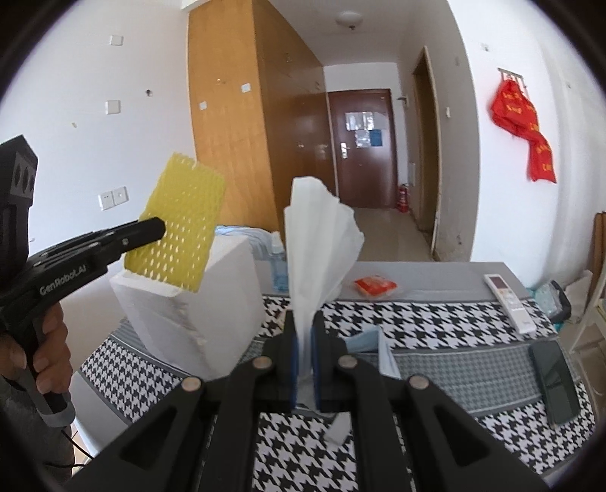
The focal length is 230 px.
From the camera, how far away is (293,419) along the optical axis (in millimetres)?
230

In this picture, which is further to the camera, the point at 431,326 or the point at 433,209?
the point at 433,209

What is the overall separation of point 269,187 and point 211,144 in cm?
54.0

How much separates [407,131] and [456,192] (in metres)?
2.106

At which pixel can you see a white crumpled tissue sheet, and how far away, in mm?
(318, 246), 125 mm

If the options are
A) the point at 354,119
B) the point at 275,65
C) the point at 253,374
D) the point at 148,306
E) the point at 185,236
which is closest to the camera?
the point at 253,374

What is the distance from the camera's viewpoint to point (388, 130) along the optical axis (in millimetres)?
3102

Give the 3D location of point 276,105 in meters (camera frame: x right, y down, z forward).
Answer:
(-0.192, -1.091, 1.399)

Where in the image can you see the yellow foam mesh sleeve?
[178, 223]

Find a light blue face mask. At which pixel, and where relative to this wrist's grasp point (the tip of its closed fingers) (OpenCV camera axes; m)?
(364, 337), offset (0.082, 0.073, 0.168)

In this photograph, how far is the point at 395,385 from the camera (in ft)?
0.223

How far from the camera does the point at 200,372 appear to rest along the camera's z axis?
27.6cm

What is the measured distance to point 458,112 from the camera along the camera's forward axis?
3.418ft

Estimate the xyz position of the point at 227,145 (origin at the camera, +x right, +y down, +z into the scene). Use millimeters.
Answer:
(-517, -761, 1380)

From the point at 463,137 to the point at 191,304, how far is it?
1639 mm

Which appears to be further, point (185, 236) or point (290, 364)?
point (185, 236)

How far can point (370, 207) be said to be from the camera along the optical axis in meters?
3.769

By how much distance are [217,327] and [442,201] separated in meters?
2.015

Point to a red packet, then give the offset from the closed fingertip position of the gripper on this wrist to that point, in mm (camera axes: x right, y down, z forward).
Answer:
[375,286], offset (136, 18, 296)

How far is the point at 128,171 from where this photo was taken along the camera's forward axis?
3.110ft

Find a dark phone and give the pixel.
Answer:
(555, 382)

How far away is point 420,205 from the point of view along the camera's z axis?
100.21 inches

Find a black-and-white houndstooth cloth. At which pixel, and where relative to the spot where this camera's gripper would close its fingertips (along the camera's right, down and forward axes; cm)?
[436,322], offset (22.6, 7.5, 21.1)
